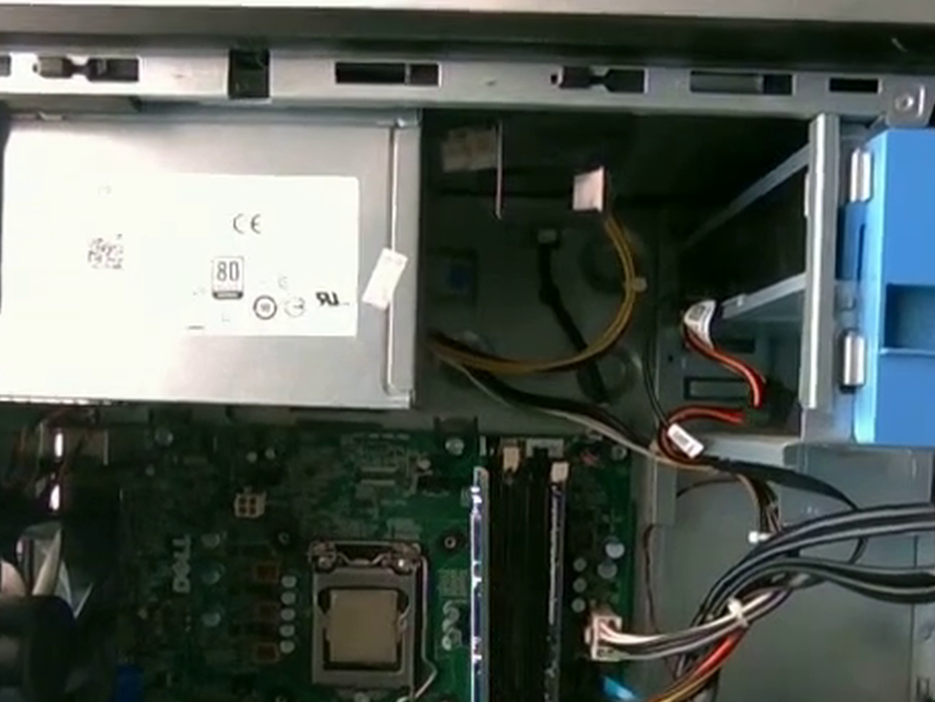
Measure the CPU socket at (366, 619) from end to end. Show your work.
True size ~ 6.5 cm
Opposite edges: (366, 542), (366, 688)
Size in the image = 688 - 542 = 146 px
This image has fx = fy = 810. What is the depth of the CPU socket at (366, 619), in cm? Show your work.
Distance from the camera = focal length * true size / size in the image = 810 * 6.5 / 146 = 36.1 cm
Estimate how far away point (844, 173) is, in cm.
21.3
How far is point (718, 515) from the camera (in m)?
0.375
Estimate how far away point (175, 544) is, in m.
0.365
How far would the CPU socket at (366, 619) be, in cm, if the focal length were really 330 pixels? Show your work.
Distance from the camera = focal length * true size / size in the image = 330 * 6.5 / 146 = 14.7 cm
